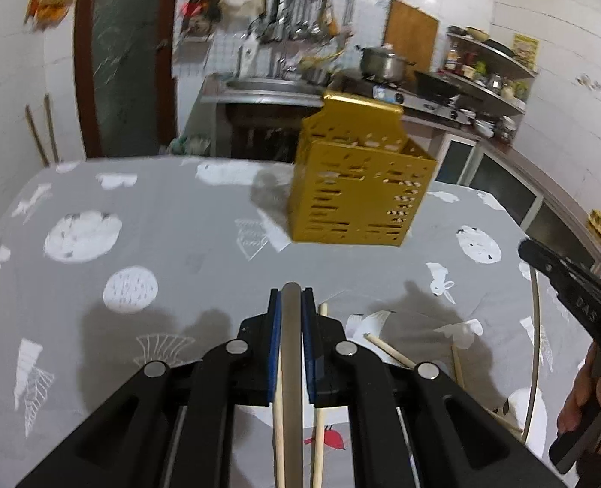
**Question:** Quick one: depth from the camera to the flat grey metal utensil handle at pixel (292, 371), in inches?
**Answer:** 4.1 inches

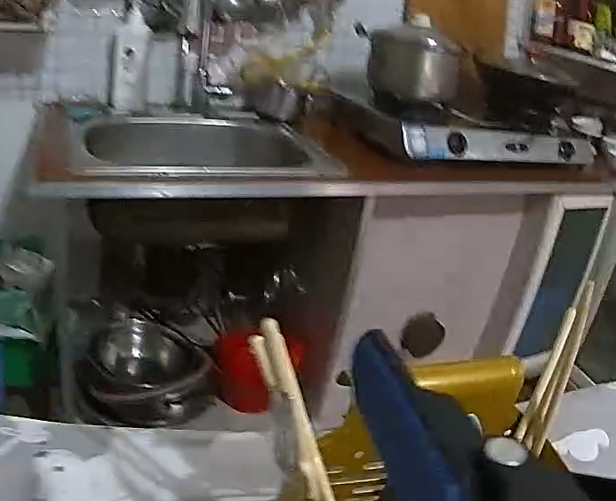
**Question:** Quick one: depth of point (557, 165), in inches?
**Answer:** 55.1 inches

